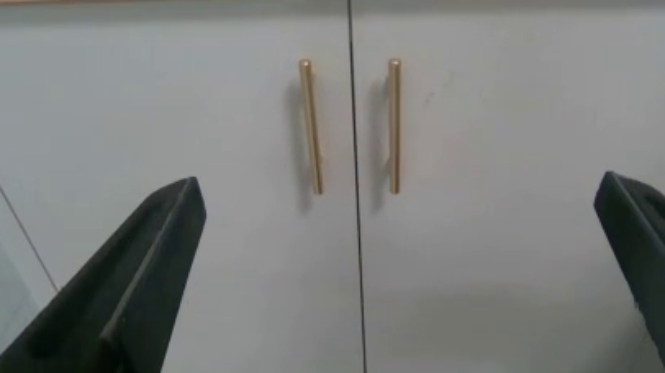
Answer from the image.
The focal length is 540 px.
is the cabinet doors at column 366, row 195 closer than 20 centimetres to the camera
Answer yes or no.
No.
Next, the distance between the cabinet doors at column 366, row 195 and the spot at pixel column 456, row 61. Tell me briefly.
17.9 centimetres
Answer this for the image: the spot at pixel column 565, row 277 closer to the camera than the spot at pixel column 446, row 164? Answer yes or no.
No.
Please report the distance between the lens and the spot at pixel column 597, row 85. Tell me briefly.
50.8 centimetres, roughly.
